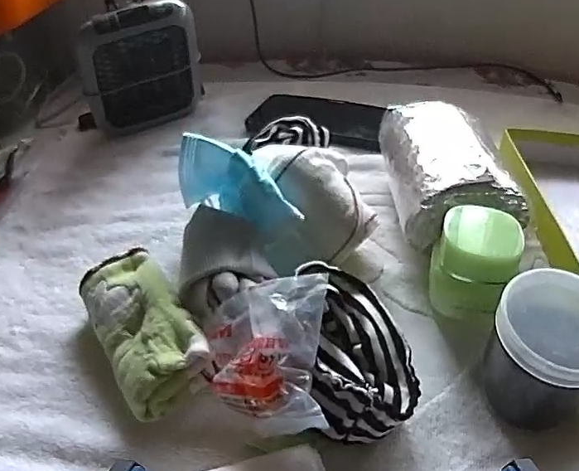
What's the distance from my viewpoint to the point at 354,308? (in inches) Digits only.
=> 10.2
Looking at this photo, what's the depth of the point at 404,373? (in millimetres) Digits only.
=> 242
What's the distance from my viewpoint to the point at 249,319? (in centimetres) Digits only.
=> 24.6
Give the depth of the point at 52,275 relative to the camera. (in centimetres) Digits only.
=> 35.8
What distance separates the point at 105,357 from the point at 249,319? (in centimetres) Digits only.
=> 11.0
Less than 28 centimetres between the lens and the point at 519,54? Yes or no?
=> No
